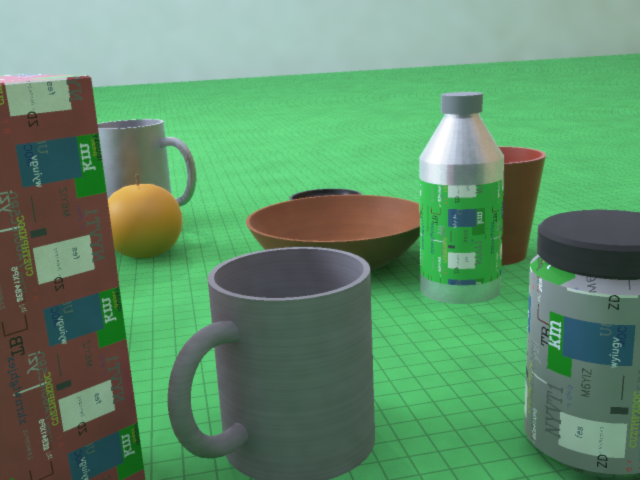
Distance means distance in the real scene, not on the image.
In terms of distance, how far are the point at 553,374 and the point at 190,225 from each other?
541mm

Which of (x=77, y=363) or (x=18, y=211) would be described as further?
(x=77, y=363)

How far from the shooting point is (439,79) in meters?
2.723

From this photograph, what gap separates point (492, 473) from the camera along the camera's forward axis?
0.332 meters

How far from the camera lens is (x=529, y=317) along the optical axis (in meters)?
0.336

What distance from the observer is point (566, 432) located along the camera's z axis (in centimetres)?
32.2

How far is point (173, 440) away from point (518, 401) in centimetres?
18.8

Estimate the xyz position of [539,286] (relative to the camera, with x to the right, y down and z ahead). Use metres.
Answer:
(0.099, 0.021, 0.320)

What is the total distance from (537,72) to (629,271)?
273.1 cm

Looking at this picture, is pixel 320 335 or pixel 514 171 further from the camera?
pixel 514 171

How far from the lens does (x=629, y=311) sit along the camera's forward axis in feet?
0.968

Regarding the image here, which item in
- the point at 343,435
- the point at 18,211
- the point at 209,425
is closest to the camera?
the point at 18,211

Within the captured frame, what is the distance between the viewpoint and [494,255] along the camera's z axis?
53.1 centimetres

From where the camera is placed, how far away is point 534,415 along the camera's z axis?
0.338 m

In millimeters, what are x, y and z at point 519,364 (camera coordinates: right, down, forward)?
(122, 76, 436)

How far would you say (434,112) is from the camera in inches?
67.21

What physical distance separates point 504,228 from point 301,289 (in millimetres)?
275

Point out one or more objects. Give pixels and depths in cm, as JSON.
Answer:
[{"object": "bottle", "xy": [461, 206], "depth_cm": 51.2}]
